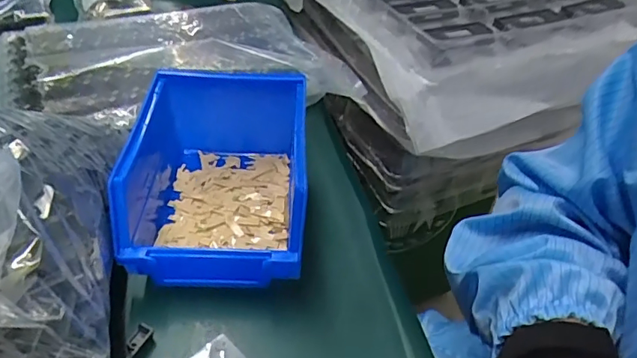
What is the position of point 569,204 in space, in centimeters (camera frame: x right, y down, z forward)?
(15.1, 1.6, 30.0)

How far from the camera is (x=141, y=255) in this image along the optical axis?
28.0cm

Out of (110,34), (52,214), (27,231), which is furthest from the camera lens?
(110,34)

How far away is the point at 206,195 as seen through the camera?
1.168 ft

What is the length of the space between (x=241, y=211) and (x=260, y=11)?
0.296m

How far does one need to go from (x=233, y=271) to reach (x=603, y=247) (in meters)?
0.218

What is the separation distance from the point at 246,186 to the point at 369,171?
9.18 inches

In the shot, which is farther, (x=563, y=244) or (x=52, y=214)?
(x=563, y=244)

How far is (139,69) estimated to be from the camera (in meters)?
0.449

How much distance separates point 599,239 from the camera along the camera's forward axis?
29.6 cm

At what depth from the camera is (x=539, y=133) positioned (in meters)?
0.551

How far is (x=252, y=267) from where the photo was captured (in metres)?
0.291

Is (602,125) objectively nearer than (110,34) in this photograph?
Yes

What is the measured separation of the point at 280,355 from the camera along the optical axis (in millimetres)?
285

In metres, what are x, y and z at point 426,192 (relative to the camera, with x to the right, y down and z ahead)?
(0.124, 0.016, 0.572)

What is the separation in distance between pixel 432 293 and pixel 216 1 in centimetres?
85.3

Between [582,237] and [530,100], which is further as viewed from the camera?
[530,100]

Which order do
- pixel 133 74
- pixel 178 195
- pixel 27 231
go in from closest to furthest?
1. pixel 27 231
2. pixel 178 195
3. pixel 133 74

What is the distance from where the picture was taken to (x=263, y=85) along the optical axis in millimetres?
355

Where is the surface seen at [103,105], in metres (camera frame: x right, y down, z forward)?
(-0.173, -0.059, 0.402)

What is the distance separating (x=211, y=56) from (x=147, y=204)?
150 mm

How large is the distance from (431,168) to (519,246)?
24.9cm

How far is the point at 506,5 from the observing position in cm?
55.1
